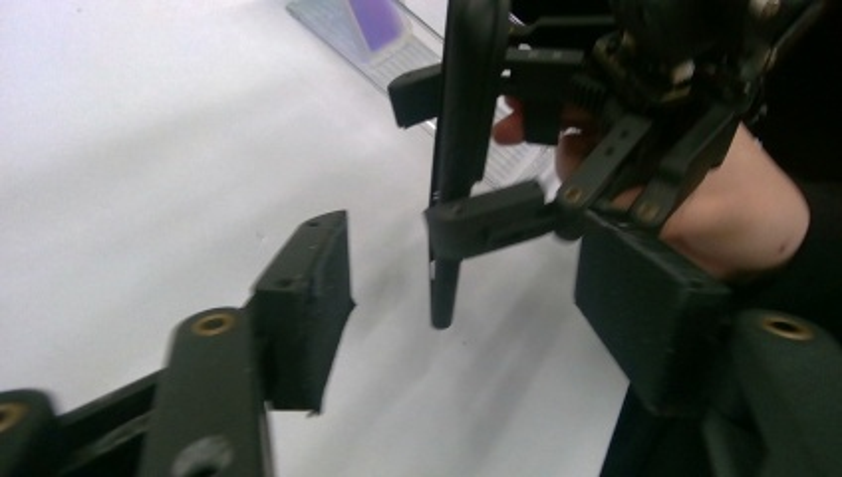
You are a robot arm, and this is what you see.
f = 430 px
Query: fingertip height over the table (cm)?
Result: Approx. 15.0 cm
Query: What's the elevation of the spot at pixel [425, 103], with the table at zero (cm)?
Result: Approx. 10.4 cm
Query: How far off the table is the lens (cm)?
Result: Approx. 23.5 cm
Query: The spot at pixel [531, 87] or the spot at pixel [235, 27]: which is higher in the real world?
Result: The spot at pixel [531, 87]
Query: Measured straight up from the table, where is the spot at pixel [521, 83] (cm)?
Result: Approx. 13.4 cm
